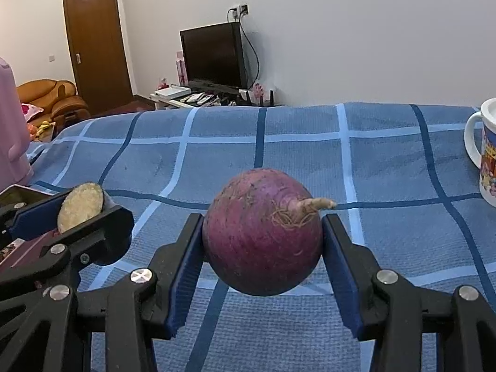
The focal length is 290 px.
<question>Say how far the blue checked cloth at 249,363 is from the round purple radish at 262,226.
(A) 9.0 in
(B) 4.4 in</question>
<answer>B</answer>
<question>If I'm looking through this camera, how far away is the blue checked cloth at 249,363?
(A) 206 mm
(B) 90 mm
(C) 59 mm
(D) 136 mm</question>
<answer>D</answer>
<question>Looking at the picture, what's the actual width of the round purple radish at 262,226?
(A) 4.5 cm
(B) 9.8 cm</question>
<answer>A</answer>
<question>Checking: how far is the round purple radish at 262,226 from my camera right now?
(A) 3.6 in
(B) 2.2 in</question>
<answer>A</answer>
